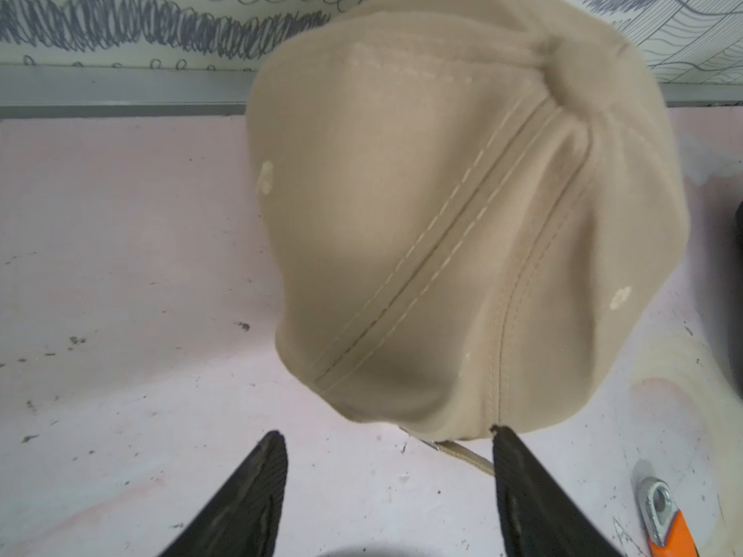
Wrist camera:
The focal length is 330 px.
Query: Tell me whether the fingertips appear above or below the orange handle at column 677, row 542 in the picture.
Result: above
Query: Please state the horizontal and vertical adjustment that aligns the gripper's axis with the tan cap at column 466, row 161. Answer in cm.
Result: 1.7 cm to the right / 7.3 cm up
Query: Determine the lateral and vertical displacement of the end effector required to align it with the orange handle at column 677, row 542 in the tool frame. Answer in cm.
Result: 17.2 cm to the right / 14.3 cm down
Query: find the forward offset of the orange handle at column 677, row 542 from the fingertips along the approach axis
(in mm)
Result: 43 mm
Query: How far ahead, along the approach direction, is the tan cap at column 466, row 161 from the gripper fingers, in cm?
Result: 1.4 cm
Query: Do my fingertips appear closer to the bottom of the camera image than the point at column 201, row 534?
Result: no
